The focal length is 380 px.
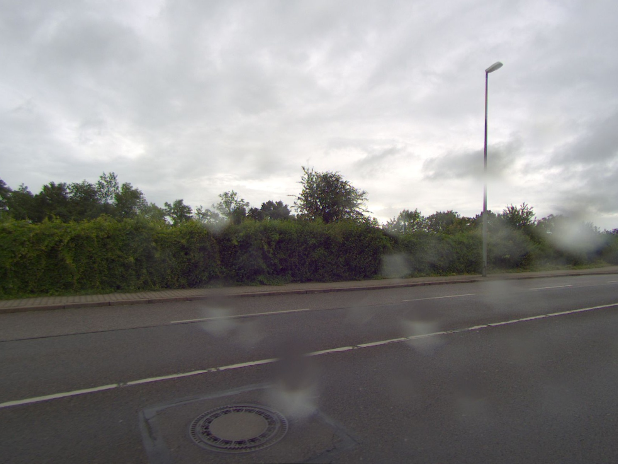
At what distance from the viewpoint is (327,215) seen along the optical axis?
20.1 meters

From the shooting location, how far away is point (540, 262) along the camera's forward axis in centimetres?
2499

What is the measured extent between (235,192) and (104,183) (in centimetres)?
2467

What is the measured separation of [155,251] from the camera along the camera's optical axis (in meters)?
12.0

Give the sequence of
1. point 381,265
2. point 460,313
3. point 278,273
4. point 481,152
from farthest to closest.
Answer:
point 481,152, point 381,265, point 278,273, point 460,313

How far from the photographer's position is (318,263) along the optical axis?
15.3m

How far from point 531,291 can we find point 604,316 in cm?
459

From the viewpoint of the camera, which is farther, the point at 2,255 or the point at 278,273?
the point at 278,273

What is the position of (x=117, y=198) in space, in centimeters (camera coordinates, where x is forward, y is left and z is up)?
(7041, 3599, 611)

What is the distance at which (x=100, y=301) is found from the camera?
30.4 ft

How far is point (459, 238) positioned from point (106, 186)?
224 feet

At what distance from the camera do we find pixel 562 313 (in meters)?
7.93

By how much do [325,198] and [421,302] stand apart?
33.8 feet

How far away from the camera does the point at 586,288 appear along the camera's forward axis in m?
12.8

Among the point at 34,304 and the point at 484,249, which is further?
the point at 484,249

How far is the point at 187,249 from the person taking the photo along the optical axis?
41.5 ft

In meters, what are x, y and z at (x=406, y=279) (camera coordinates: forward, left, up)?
(15.61, -3.96, -1.87)

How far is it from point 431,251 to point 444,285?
5.56 meters

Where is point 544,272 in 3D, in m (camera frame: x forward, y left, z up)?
(20.79, -12.55, -2.07)

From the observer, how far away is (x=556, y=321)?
281 inches

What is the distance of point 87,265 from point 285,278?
260 inches

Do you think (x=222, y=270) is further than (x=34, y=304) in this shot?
Yes

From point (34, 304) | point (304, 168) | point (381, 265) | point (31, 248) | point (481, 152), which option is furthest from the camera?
point (304, 168)
